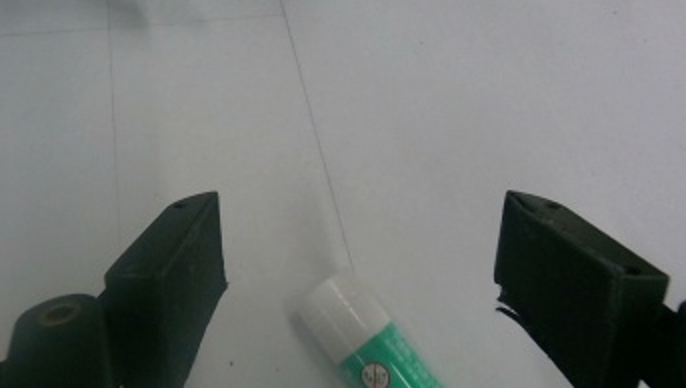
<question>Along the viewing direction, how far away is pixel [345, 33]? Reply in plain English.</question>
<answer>Relative to the camera, pixel [345, 33] sits at a depth of 9.4 inches.</answer>
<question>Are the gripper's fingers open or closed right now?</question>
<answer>They are open, with a wide gap between them.</answer>
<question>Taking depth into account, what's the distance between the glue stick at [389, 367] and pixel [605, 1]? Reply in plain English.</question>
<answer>The actual distance between the glue stick at [389, 367] and pixel [605, 1] is close to 11.1 inches.</answer>
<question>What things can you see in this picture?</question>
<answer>A glue stick and two dark gripper fingers</answer>
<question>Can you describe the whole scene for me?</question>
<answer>Two dark gripper fingers reach in from the left and right over a pale, whitish surface with a few thin lines on it. Between them, at the bottom of the view, is part of a green tube with a white end. A blurry shadow shows at the top left.</answer>
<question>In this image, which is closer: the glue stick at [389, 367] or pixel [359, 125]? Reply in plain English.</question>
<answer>In the comparison between the glue stick at [389, 367] and pixel [359, 125], the closer to the camera is the glue stick at [389, 367].</answer>
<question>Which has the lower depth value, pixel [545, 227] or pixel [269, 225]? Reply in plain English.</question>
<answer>Looking at pixel [545, 227] and pixel [269, 225], what sits nearer the lens is pixel [545, 227].</answer>
